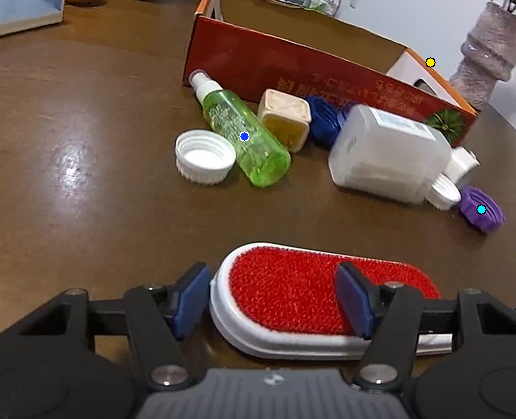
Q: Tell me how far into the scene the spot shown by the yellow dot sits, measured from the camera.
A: I'd say 44.6 inches.
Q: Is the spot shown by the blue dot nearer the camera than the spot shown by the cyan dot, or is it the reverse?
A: Pretty sure it's the spot shown by the blue dot.
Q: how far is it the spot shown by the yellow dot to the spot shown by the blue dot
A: It's about 47.4 inches.
